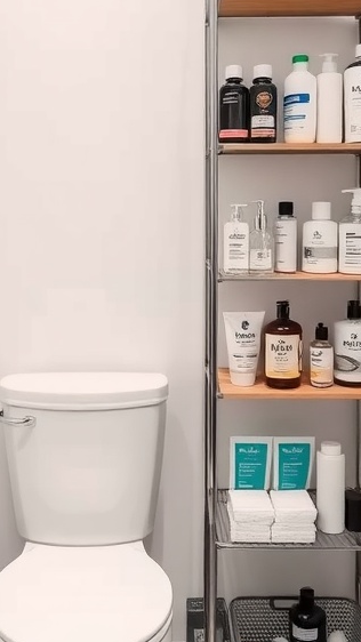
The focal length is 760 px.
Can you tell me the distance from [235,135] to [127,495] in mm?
889

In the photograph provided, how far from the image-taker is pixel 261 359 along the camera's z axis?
6.52 ft

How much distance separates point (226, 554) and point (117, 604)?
2.03 ft

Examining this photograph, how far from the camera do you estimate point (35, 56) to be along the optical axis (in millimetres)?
1917

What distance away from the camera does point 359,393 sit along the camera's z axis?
176cm

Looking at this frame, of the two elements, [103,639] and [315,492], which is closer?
[103,639]

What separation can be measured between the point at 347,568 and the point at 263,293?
775mm

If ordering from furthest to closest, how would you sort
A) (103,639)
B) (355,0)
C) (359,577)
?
(359,577), (355,0), (103,639)

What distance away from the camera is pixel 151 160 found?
1954 mm

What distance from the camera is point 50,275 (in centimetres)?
199

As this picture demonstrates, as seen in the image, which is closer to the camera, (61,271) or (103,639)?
(103,639)

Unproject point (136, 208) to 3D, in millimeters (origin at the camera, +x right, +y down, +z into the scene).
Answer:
(-115, -295, 1969)

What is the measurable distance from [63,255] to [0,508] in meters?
0.70

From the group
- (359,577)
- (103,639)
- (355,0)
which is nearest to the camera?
(103,639)

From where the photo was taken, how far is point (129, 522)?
187 centimetres

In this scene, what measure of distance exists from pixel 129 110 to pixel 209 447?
34.5 inches

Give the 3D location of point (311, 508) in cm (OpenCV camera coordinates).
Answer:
(30, 43, 179)

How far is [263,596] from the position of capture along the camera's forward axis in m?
2.08

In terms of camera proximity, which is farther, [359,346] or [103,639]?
[359,346]

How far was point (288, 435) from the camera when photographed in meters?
2.03

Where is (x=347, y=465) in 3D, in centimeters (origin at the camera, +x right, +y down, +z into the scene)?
(44, 38, 207)

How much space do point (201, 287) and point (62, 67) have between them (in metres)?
0.68

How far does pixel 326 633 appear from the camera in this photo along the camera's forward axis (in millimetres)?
1938
